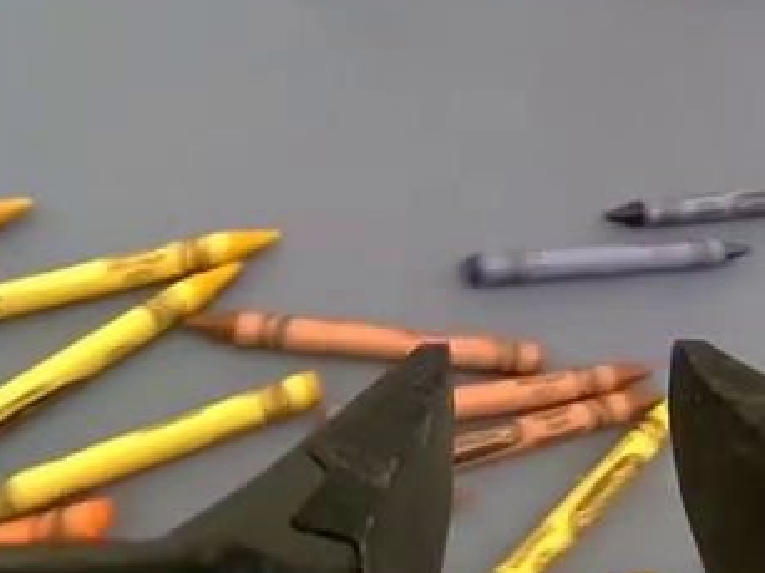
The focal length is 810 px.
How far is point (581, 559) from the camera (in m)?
0.20
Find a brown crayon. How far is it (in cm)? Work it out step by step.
Location: (245, 330)
Opposite edges: (187, 323), (542, 358)
Apparent size = √((542 - 187)² + (358 - 323)²) = 357 px
Physical size ≈ 9.1 cm
Depth = focal length · physical size / apparent size = 810 · 9.1 / 357 = 20.6 cm
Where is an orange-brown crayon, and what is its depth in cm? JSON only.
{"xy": [78, 521], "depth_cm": 17.0}
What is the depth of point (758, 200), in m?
0.26
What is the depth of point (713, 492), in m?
0.09
